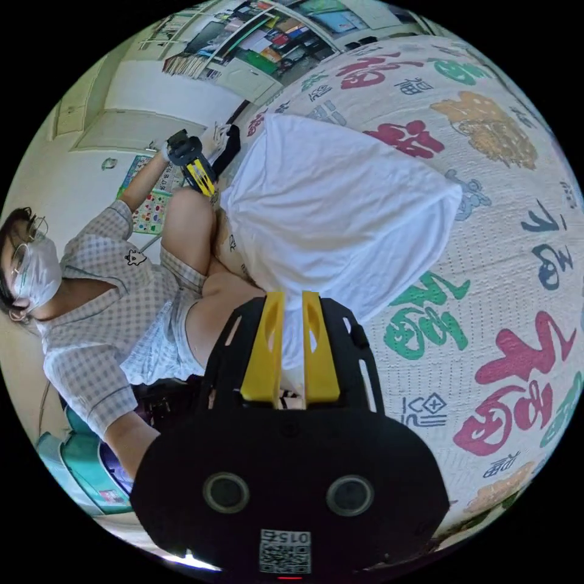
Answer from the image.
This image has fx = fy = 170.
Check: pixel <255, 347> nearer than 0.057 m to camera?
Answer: no
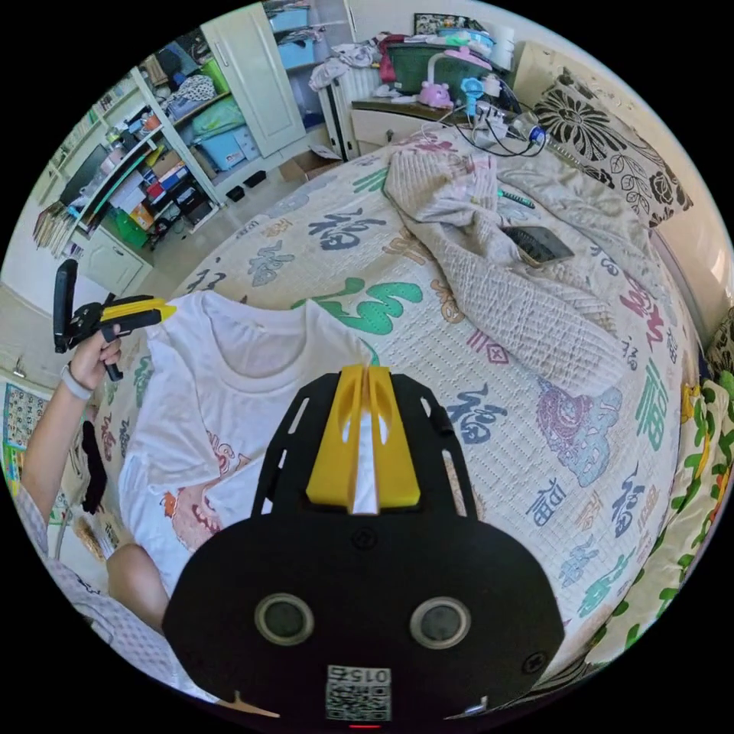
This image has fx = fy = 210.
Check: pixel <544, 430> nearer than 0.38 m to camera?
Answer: yes
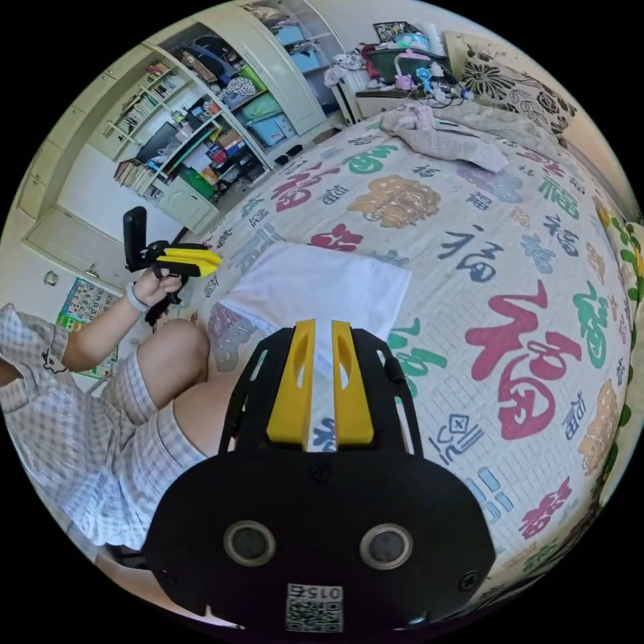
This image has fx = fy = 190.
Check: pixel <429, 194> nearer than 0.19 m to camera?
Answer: no
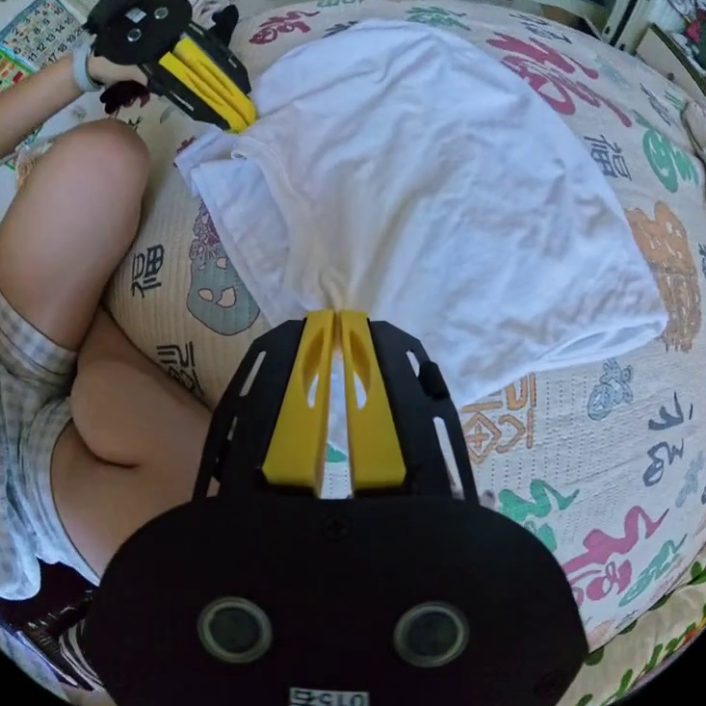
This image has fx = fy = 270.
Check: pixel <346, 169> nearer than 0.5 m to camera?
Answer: yes
